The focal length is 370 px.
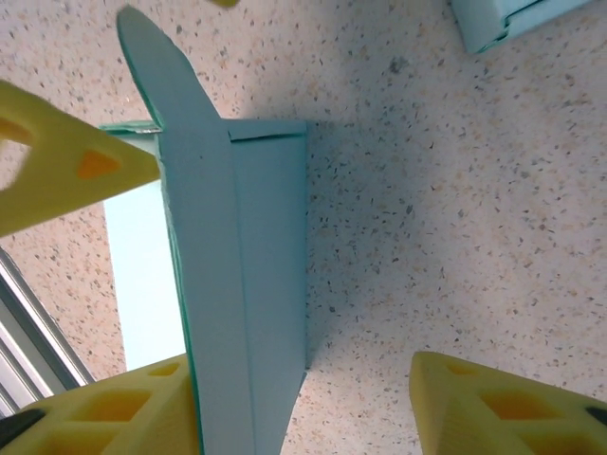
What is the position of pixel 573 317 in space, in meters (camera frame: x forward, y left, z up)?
(0.197, -0.144, -0.046)

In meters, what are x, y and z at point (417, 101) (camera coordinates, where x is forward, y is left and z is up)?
(0.184, -0.056, 0.064)

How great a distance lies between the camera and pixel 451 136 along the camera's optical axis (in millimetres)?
185

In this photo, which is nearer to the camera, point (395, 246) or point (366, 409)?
point (395, 246)

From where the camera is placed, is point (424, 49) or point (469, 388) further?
point (424, 49)

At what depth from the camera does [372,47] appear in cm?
18.1

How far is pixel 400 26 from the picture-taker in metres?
0.177

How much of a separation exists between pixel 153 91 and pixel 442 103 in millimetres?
153

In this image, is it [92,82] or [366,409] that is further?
[366,409]

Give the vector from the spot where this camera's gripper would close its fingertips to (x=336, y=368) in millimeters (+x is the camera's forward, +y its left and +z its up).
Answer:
(139, -18, -51)

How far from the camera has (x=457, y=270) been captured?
202mm

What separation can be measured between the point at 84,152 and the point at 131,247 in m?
0.066

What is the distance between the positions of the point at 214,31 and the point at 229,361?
170mm

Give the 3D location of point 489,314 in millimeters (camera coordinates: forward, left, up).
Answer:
(205, -103, -46)

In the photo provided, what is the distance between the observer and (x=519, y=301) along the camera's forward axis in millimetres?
201

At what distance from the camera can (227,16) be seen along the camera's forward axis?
19.0cm

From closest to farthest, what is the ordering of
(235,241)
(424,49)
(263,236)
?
(235,241) → (263,236) → (424,49)

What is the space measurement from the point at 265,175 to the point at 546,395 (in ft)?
0.331

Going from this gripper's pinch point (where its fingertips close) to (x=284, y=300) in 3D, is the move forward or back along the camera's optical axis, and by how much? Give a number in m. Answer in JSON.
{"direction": "forward", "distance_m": 0.075}

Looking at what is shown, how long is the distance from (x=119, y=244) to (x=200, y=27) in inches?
5.25

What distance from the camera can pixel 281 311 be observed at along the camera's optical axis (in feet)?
0.531

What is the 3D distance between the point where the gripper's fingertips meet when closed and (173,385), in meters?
0.035

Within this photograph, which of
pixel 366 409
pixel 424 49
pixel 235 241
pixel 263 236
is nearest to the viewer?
pixel 235 241

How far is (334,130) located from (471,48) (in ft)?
0.240

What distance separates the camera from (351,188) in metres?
0.201

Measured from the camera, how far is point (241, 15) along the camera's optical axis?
0.619ft

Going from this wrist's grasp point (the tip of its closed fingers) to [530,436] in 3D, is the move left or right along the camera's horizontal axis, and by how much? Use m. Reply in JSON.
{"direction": "right", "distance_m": 0.034}
